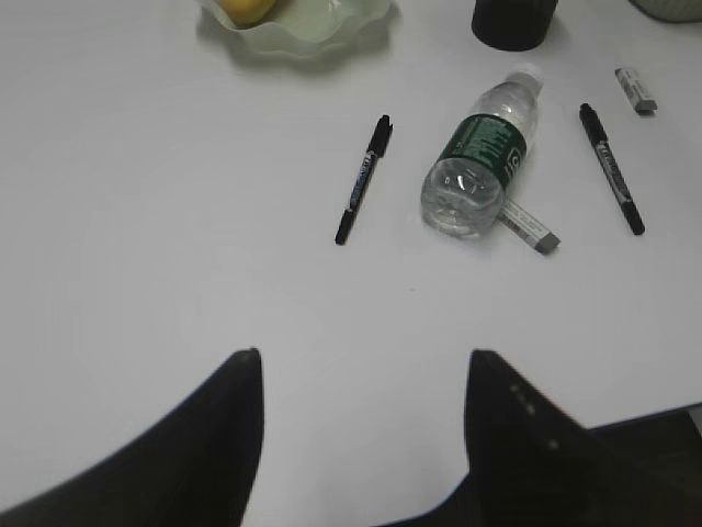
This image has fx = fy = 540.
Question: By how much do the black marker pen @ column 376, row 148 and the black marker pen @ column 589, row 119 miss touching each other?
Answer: 172 millimeters.

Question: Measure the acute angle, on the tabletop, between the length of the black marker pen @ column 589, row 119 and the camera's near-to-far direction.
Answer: 7°.

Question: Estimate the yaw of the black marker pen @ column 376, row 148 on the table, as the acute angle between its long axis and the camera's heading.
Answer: 16°.

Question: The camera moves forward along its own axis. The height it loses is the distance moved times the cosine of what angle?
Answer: 32°.

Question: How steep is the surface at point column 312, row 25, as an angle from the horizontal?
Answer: 1°.

